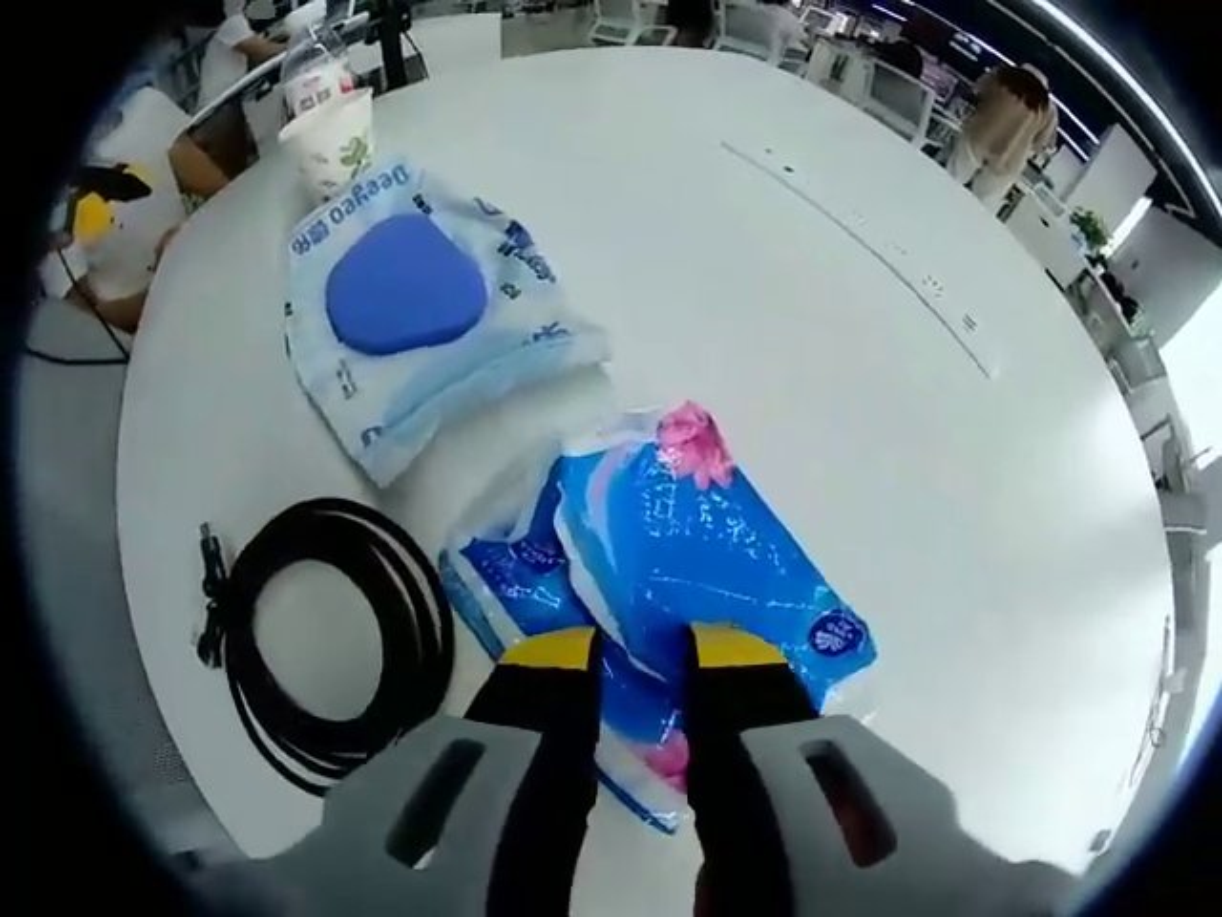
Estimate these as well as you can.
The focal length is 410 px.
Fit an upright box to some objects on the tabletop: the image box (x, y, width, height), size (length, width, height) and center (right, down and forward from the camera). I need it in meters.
- light blue plastic packet: [284, 159, 325, 328]; [0.215, 0.127, 0.028]; [-0.105, -0.090, 0.159] m

